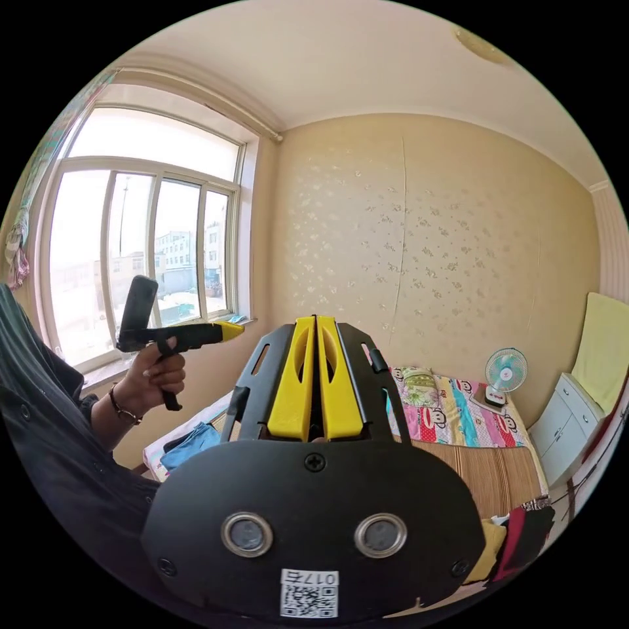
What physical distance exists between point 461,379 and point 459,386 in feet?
0.493

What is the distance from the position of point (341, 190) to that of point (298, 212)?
570 mm

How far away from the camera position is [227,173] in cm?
167.0

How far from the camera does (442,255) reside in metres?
1.436

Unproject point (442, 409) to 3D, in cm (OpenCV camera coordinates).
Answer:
(110.3, 77.1, 123.8)

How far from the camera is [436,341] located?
5.411ft

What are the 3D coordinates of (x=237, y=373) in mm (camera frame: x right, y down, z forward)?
(-932, 637, 2040)

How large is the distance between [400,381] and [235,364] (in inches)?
72.35

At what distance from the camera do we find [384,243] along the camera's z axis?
166.2cm

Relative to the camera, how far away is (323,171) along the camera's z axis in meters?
1.707

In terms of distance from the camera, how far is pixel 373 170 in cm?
147.8

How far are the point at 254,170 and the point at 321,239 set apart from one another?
1.212 metres

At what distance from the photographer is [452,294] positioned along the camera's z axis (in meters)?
1.479

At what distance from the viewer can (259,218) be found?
1.993 metres

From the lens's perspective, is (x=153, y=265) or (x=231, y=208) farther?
(x=231, y=208)

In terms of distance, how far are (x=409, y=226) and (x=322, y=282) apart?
1119 mm

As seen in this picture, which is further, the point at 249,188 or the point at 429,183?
the point at 249,188

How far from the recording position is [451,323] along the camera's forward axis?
1541 millimetres

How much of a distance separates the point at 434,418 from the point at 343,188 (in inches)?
93.57

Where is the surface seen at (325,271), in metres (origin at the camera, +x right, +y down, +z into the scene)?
(0.120, -0.550, 2.028)
